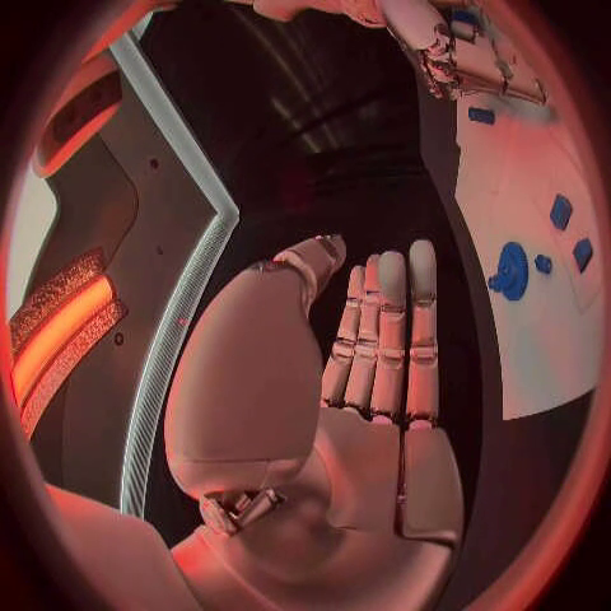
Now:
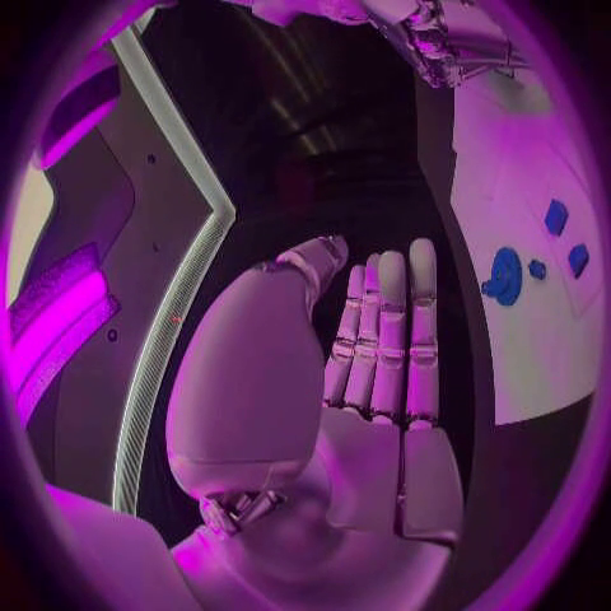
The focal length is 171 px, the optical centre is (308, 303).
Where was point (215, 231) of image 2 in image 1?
[219, 232]
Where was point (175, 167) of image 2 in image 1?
[177, 170]
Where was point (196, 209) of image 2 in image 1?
[199, 211]
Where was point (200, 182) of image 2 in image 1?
[203, 185]
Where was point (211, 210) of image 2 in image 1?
[215, 212]
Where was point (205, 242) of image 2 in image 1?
[209, 244]
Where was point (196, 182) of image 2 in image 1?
[199, 185]
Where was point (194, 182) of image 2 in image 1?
[196, 185]
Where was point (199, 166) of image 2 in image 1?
[201, 168]
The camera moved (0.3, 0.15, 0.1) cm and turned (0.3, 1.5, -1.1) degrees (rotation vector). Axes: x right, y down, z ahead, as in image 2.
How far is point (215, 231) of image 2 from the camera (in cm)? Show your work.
In image 1: (219, 232)
Lens distortion: too large to triangulate
Estimated depth ≈ 135.9 cm
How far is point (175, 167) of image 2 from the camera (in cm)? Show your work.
In image 1: (177, 170)
Lens distortion: too large to triangulate
Estimated depth ≈ 91.6 cm
